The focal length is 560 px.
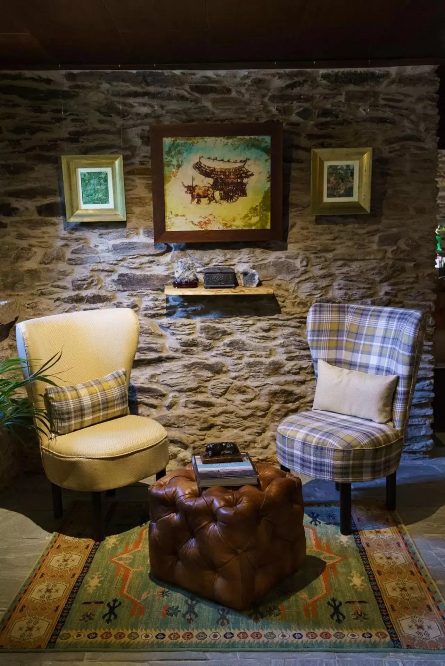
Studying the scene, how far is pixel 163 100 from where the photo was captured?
3658mm

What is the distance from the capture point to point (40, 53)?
3.36 m

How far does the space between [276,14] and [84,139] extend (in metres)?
1.48

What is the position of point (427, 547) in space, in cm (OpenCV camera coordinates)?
(103, 108, 283)

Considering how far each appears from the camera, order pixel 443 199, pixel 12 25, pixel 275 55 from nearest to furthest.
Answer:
pixel 12 25 < pixel 275 55 < pixel 443 199

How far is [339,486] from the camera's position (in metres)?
3.43

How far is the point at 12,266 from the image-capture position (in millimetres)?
3797

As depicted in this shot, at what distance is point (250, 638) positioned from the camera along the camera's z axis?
7.29 ft

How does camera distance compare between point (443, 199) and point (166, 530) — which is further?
point (443, 199)

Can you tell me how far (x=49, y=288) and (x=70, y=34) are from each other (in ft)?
5.13

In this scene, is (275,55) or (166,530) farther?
(275,55)

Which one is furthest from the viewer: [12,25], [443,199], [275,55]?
[443,199]

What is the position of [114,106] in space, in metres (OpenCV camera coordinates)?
(-0.70, -1.47, 3.66)

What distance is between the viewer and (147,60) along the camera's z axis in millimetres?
3527

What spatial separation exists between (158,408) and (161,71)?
223 cm

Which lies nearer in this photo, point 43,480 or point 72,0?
point 72,0

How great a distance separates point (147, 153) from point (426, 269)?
6.66 ft

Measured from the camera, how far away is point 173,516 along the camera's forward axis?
2486 mm

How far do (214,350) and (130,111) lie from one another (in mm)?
1662

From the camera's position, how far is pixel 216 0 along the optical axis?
2689 mm

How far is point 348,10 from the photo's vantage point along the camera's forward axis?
9.26 feet

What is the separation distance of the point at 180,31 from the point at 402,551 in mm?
2953

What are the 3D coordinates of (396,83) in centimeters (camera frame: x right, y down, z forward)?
(113, -162, 366)
